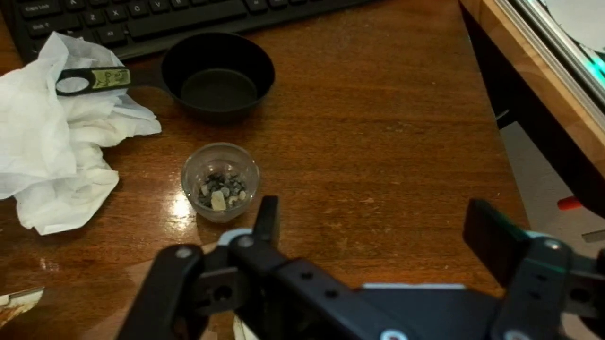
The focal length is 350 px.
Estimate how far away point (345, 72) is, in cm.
36.9
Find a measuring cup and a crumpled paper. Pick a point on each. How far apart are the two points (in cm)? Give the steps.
Measuring cup: at (218, 90), depth ≈ 32.2 cm
Crumpled paper: at (71, 141), depth ≈ 24.3 cm
Gap across the image ≈ 10.0 cm
Depth gap = 32.2 - 24.3 = 7.9 cm
Distance = sqrt(gap across the image^2 + depth gap^2) = sqrt(10.0^2 + 7.9^2) = 12.7 cm
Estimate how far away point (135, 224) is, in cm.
26.6
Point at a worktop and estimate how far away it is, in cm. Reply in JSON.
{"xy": [369, 141], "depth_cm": 34.3}
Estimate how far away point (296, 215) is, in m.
0.298
